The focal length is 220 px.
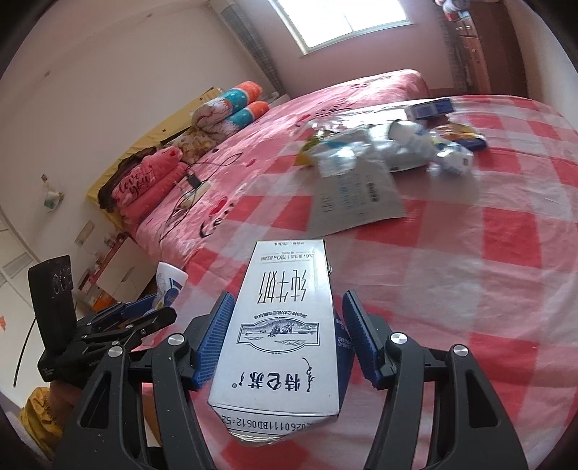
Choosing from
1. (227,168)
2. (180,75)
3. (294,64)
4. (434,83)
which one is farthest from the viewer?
(294,64)

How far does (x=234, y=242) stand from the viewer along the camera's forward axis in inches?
11.26

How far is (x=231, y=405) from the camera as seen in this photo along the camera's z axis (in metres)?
0.067

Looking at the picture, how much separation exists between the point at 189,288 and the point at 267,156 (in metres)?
0.668

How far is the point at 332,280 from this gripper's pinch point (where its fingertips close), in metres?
0.057

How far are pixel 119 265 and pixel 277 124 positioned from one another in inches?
61.70

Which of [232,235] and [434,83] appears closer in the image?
[232,235]

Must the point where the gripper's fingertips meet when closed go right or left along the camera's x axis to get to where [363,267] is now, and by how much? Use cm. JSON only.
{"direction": "right", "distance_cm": 5.6}

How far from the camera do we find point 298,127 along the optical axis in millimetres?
873

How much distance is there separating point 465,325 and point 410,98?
3.485 ft

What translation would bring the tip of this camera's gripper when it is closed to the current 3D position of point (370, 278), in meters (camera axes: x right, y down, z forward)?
(0.059, -0.006, 0.030)

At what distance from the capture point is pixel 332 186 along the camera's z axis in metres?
0.209

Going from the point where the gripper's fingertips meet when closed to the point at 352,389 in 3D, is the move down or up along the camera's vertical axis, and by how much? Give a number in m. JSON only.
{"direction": "down", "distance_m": 0.057}

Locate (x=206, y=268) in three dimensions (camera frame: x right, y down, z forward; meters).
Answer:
(-0.111, 0.039, 0.278)

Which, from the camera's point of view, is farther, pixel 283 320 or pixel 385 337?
pixel 283 320

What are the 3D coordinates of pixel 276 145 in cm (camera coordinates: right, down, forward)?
(-6.0, -37.8, 85.0)

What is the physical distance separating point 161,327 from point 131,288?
5.878ft

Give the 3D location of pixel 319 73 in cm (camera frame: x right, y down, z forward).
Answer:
(35.8, -204.6, 219.3)

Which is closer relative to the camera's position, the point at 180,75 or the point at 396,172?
the point at 396,172

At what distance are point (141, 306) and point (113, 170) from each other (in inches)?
81.43

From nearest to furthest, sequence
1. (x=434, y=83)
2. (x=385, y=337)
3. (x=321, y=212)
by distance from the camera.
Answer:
(x=385, y=337) → (x=321, y=212) → (x=434, y=83)

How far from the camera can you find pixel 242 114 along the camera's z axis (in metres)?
1.783

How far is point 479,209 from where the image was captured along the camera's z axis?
139 mm

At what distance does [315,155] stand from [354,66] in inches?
103.00

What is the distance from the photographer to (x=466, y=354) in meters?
0.053

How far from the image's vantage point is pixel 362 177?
0.198 meters

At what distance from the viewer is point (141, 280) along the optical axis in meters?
1.532
